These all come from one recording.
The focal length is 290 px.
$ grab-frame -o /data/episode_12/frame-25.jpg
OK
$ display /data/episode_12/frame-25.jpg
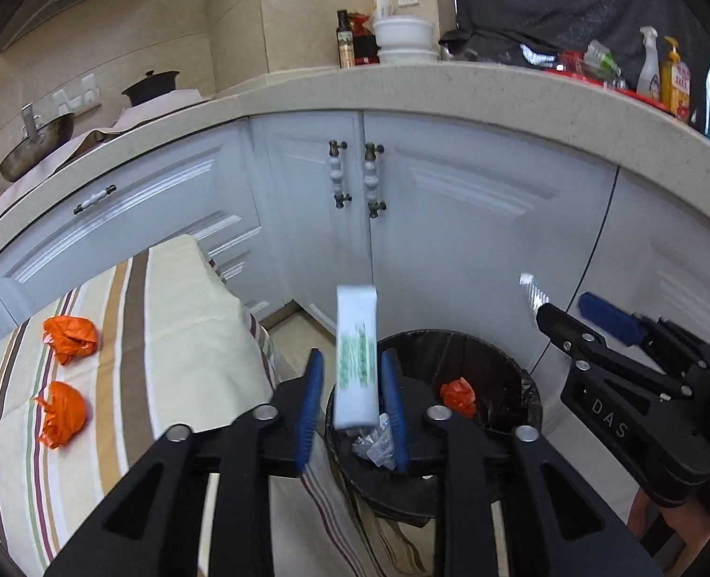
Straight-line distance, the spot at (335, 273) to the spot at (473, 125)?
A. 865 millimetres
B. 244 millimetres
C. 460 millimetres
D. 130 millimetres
C. 460 millimetres
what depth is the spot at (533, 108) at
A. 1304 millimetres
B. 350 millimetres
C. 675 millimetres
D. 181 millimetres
D. 181 millimetres
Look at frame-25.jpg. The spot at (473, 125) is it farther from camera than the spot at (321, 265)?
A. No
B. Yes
A. No
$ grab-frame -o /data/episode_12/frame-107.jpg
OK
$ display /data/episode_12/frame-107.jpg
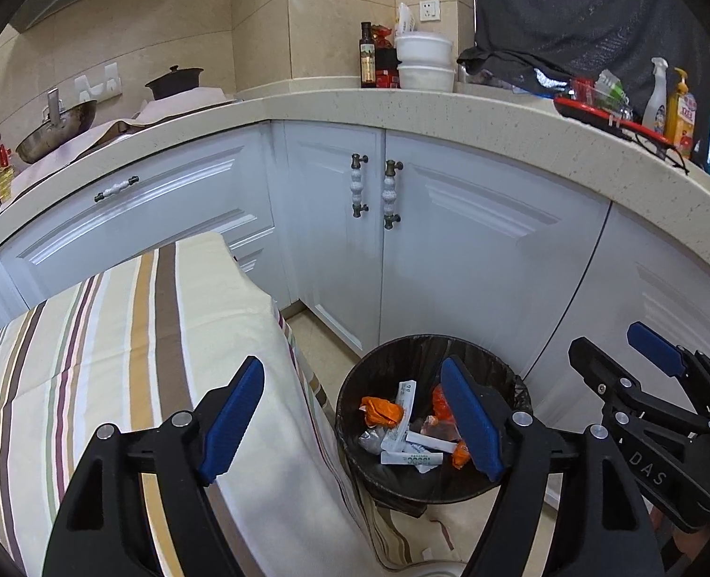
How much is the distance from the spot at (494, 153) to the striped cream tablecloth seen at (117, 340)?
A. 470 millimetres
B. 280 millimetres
A. 470 millimetres
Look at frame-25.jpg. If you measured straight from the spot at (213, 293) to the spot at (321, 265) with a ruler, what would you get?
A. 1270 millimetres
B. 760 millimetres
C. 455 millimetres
C. 455 millimetres
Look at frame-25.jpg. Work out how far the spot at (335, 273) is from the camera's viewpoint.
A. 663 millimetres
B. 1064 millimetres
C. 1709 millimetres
A. 663 millimetres
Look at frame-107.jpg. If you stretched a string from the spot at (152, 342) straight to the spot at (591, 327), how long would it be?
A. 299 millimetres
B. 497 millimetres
B. 497 millimetres
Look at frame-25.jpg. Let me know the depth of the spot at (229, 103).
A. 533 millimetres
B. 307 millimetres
A. 533 millimetres
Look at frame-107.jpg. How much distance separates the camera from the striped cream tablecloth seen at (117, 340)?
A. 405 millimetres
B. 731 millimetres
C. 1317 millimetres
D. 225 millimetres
D. 225 millimetres
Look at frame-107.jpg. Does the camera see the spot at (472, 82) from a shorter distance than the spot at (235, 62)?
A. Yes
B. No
A. Yes
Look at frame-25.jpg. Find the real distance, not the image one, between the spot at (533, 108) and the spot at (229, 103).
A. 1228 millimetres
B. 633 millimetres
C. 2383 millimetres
B. 633 millimetres
